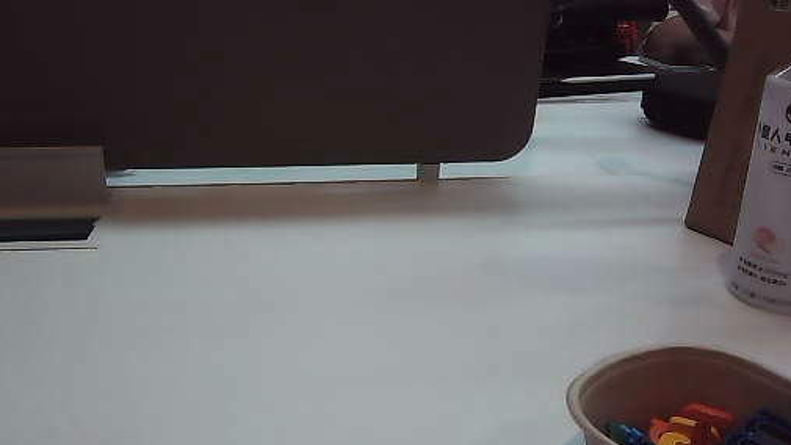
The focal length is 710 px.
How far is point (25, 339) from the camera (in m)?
0.458
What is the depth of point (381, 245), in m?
0.593
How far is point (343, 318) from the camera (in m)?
0.481
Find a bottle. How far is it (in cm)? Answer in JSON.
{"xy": [779, 253], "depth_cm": 47.2}
